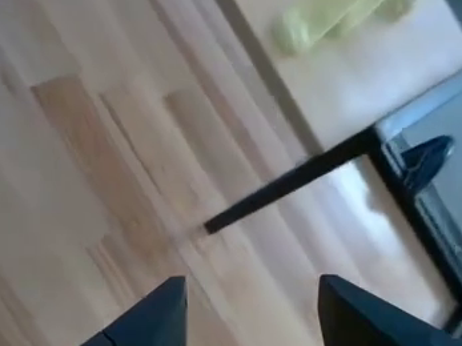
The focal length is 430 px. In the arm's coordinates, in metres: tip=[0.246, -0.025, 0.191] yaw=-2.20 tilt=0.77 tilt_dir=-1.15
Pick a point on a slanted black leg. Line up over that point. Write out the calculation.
Slanted black leg: at (357, 145)
Going straight down, the gripper lands at: (102, 327)
Error right in the picture ≈ 0.077 m
Error up in the picture ≈ 0.075 m
Picture right, in the arm's axes = (cos(yaw), sin(yaw)) = (cos(-2.20), sin(-2.20)) = (-0.589, -0.808)
Picture up, in the arm's axes = (-sin(yaw), cos(yaw)) = (0.808, -0.589)
Move = error right * picture right + error up * picture up = 0.077 * (-0.589, -0.808) + 0.075 * (0.808, -0.589) = (0.015, -0.106) m
Target = tip + move = (0.246, -0.025) + (0.015, -0.106) = (0.261, -0.131) m
Distance to move = sqrt(0.015^2 + (-0.106)^2) = 0.107 m
Lined up already (within 0.02 m)? 0.107 >= 0.02, so no
